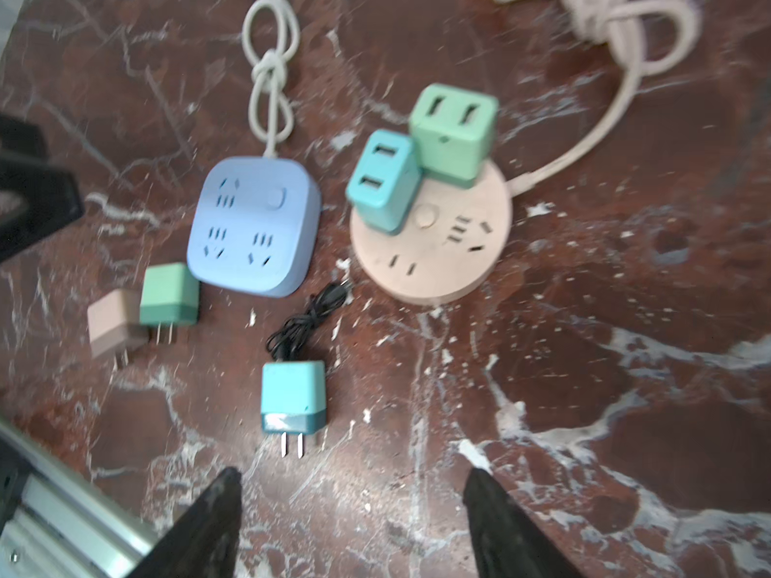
Question: Looking at this photo, which side of the loose teal adapter near column 293, row 397 holds the pink adapter near column 113, row 324, right or left?
Answer: left

Question: If this image is rotated 90 degrees clockwise, would the green adapter near column 169, row 296 end up below or above the gripper?
Answer: above

Question: If a plan requires the green adapter near column 169, row 296 to be right of the gripper in the camera view, is that requirement met?
Answer: no

Question: If the loose teal adapter near column 293, row 397 were moved slightly rightward in the frame, would it get farther from the pink adapter near column 113, row 324 in the image?
Answer: yes

